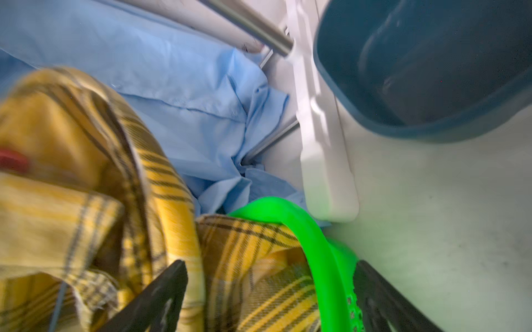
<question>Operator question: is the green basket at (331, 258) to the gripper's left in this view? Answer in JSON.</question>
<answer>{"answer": false}</answer>
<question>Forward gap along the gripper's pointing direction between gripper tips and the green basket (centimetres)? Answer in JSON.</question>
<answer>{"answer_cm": 0.8}</answer>
